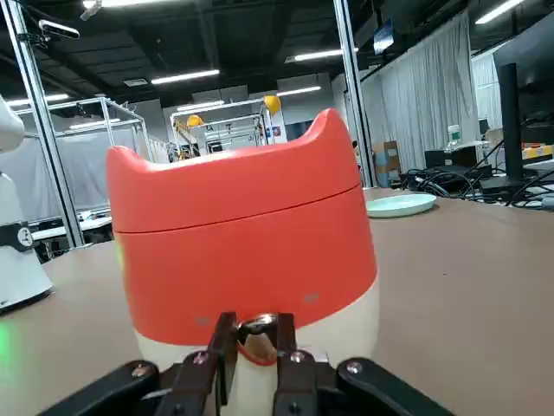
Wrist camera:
[request] Which is more close to camera, point (23, 129) or point (249, 399)?
[reply] Point (249, 399).
[request] Which is more close to camera, point (165, 398) or point (53, 165)?
[reply] Point (165, 398).
[request] Which is more close to camera, point (319, 148) or point (280, 344)?
[reply] Point (280, 344).
[request] Point (542, 227) — depth?
[reply] 0.521 m.
[request] How far would I have to move to get from point (165, 398) to point (53, 165) in a straight line?
[reply] 1.473 m.
